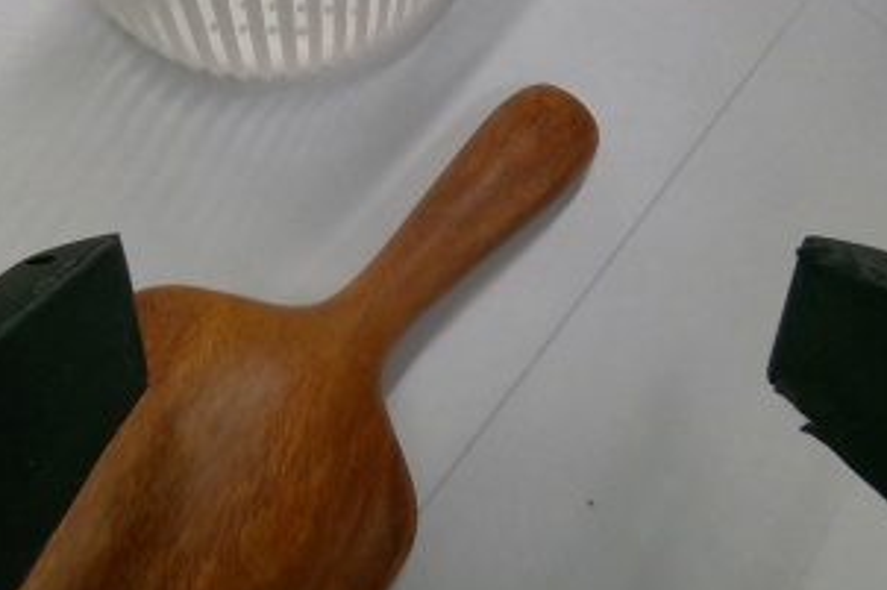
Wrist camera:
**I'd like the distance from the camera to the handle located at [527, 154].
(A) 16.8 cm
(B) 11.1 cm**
(A) 16.8 cm

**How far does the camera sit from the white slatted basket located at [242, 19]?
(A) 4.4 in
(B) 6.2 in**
(B) 6.2 in

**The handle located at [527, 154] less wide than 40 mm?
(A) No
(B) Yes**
(B) Yes

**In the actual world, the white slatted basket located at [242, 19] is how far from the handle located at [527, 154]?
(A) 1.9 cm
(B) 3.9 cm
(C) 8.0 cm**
(C) 8.0 cm

